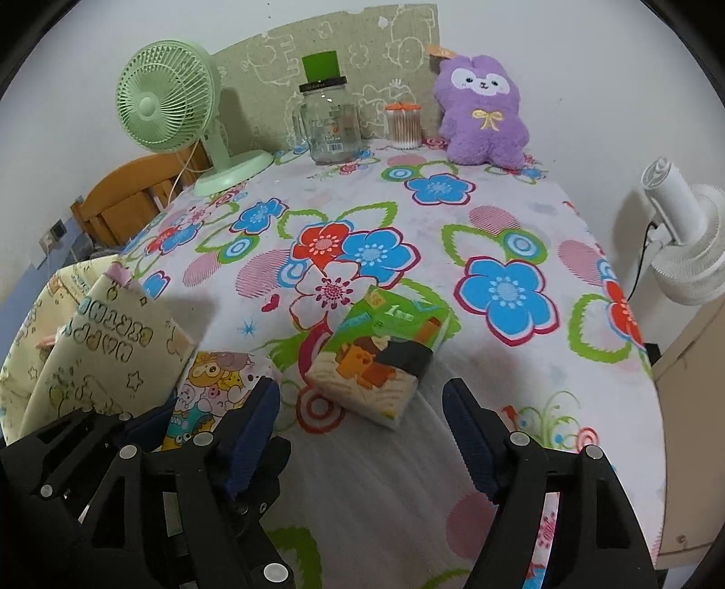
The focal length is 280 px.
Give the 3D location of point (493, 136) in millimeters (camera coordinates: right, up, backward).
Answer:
(183, 239, -297)

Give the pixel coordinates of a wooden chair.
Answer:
(127, 200)

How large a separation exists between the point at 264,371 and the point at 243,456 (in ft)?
0.187

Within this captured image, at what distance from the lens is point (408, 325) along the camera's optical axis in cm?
14.6

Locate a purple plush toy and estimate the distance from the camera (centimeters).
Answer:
[480,113], 29.0 centimeters

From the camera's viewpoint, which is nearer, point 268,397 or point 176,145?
point 268,397

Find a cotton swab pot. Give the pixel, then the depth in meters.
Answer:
(403, 125), 0.376 meters

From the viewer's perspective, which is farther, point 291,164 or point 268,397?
point 291,164

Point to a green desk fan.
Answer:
[168, 104]

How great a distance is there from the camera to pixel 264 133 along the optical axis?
0.497 m

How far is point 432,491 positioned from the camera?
112 mm

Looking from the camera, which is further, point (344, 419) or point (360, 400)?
point (344, 419)

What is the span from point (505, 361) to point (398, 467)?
8.7 centimetres

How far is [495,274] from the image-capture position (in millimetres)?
197

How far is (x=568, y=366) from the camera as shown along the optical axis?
0.138 m

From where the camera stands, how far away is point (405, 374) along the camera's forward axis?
12.8 cm

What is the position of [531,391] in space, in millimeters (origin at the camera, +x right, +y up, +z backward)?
(99, -47, -135)

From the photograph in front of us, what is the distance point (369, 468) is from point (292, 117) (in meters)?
0.603

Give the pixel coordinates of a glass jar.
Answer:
(329, 123)

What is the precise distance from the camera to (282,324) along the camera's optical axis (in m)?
0.195

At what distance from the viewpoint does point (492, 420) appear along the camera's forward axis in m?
0.082

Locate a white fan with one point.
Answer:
(684,236)

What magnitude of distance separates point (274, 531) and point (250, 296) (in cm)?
17.8
